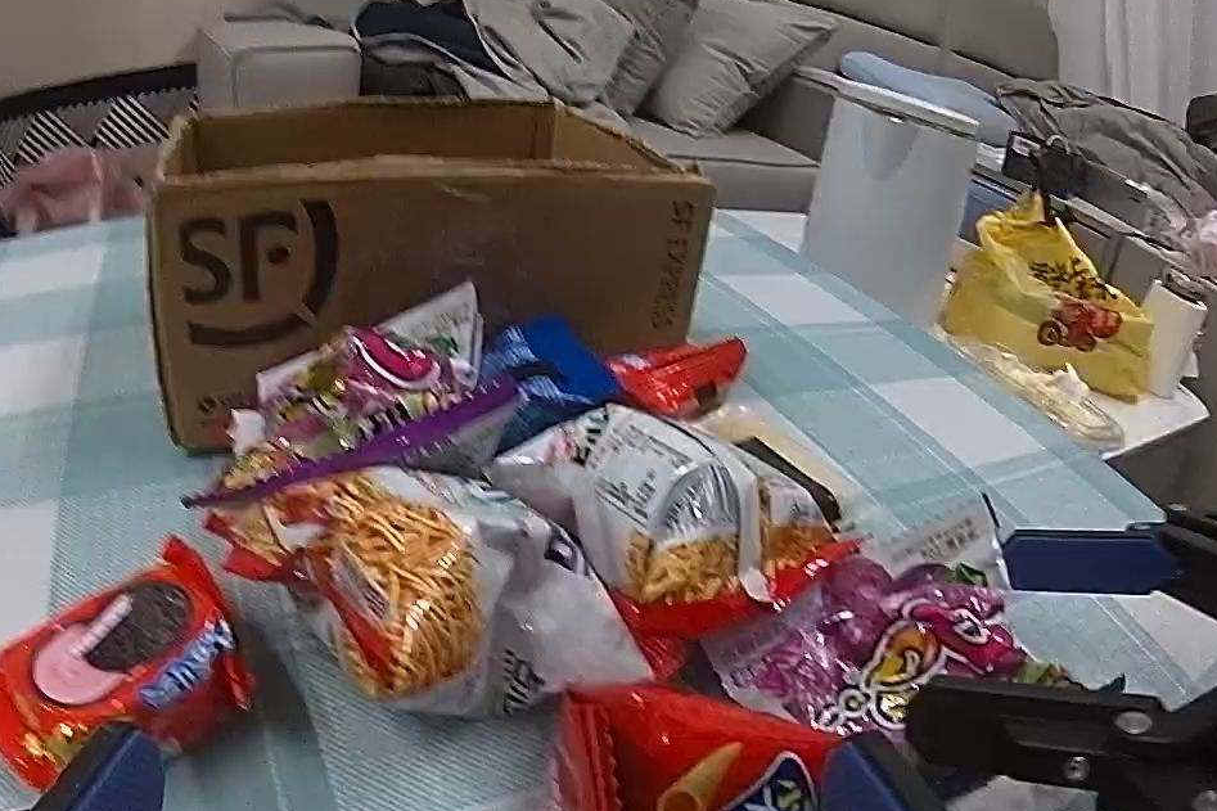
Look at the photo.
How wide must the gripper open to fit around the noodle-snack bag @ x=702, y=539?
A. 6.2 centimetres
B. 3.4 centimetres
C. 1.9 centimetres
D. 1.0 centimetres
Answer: A. 6.2 centimetres
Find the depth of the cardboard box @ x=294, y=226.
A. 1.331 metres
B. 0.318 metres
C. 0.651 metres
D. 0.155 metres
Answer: B. 0.318 metres
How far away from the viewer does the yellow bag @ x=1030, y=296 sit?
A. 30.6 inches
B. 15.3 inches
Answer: A. 30.6 inches
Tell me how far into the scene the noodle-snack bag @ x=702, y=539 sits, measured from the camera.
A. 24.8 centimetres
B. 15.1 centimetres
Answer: A. 24.8 centimetres
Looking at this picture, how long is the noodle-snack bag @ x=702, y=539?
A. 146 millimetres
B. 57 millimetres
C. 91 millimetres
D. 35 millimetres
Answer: C. 91 millimetres
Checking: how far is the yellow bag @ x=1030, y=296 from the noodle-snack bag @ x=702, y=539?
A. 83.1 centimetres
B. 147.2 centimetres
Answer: A. 83.1 centimetres
